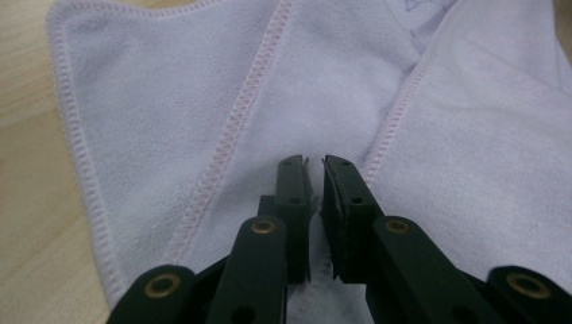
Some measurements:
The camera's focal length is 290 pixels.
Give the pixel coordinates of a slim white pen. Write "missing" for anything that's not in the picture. missing
Estimate how far from the lens pixel (201, 288) is. Measure in mm. Just the number. 61
For pixel (524, 18) and pixel (358, 150), how much farther from the camera is the first? Measure in mm. Just the number. 88
